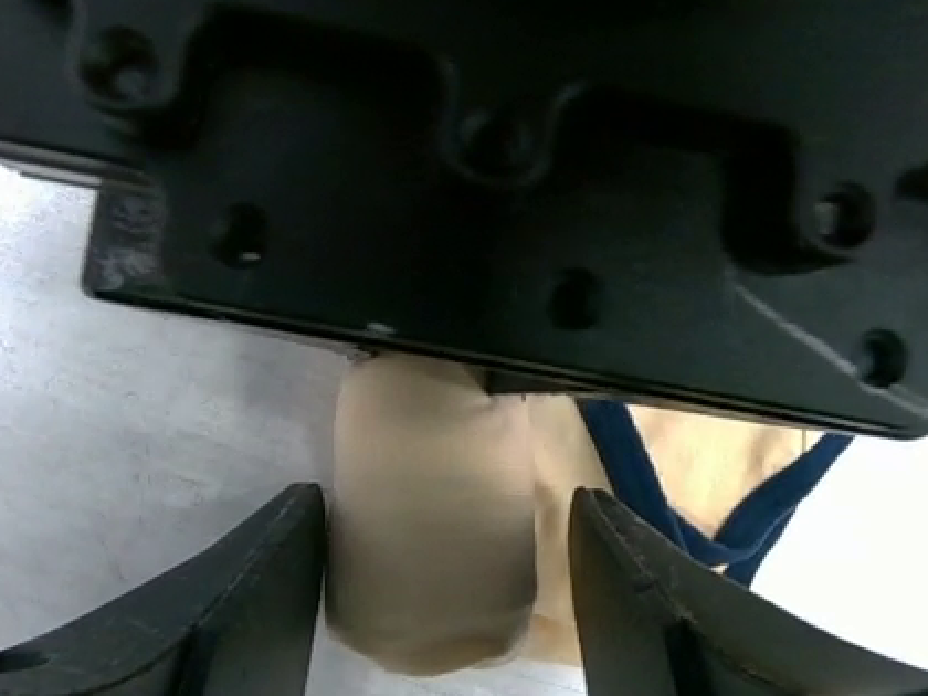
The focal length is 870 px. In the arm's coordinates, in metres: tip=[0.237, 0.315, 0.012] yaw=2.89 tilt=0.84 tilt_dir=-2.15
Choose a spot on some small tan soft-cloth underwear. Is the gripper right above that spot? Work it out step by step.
Small tan soft-cloth underwear: at (458, 480)
Going straight down, the gripper lands at: (424, 471)
Offset right in the image: about 0.002 m
Offset up in the image: about 0.001 m
Image right, in the arm's axes = (cos(yaw), sin(yaw)) = (cos(2.89), sin(2.89)) = (-0.969, 0.249)
Image up, in the arm's axes = (-sin(yaw), cos(yaw)) = (-0.249, -0.969)
Move = offset right * image right + offset up * image up = 0.002 * (-0.969, 0.249) + 0.001 * (-0.249, -0.969) = (-0.002, 0.000) m
New position = tip + move = (0.237, 0.315) + (-0.002, 0.000) = (0.235, 0.315) m
Distance to move = sqrt((-0.002)^2 + 0.000^2) = 0.002 m
Lined up (within 0.02 m)? 0.002 < 0.02, so yes
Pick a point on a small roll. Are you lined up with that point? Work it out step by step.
Small roll: at (429, 591)
Going straight down, the gripper lands at: (424, 471)
Offset right in the image: about -0.002 m
Offset up in the image: about -0.017 m
Image right, in the arm's axes = (cos(yaw), sin(yaw)) = (cos(2.89), sin(2.89)) = (-0.969, 0.249)
Image up, in the arm's axes = (-sin(yaw), cos(yaw)) = (-0.249, -0.969)
Move = offset right * image right + offset up * image up = -0.002 * (-0.969, 0.249) + (-0.017) * (-0.249, -0.969) = (0.006, 0.016) m
New position = tip + move = (0.237, 0.315) + (0.006, 0.016) = (0.243, 0.331) m
Distance to move = sqrt(0.006^2 + 0.016^2) = 0.017 m
Lined up (within 0.02 m)? 0.017 < 0.02, so yes
